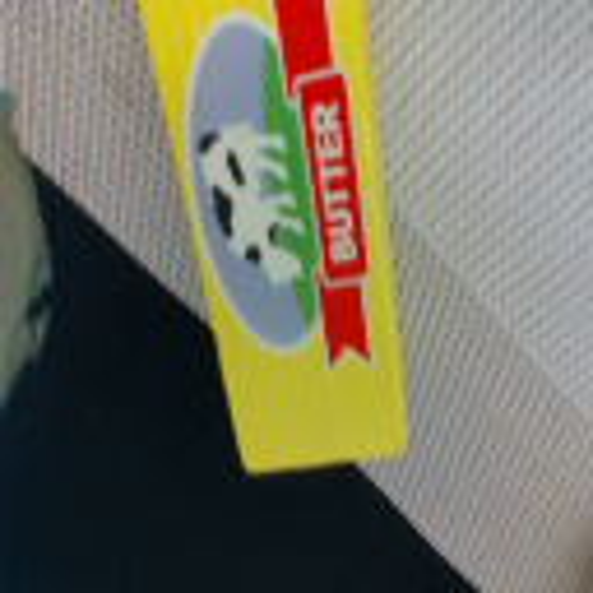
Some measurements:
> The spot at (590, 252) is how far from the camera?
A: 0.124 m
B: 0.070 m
A: 0.124 m
